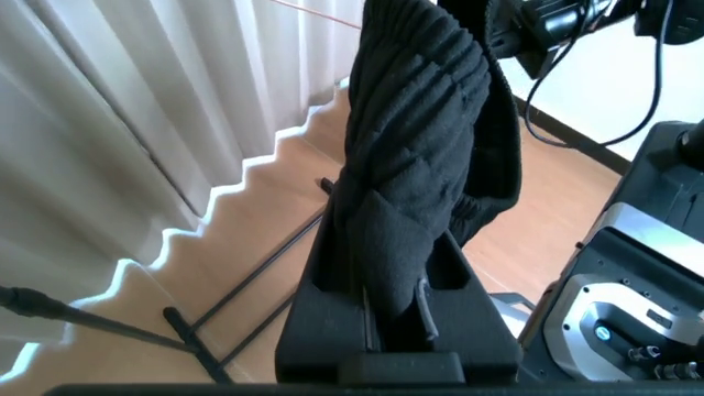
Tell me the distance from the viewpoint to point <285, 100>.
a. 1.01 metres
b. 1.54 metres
b
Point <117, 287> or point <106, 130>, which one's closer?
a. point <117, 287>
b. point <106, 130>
b
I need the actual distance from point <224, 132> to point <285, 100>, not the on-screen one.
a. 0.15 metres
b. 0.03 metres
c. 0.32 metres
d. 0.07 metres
c
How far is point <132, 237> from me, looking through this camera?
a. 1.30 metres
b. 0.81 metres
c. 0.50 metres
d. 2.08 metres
a
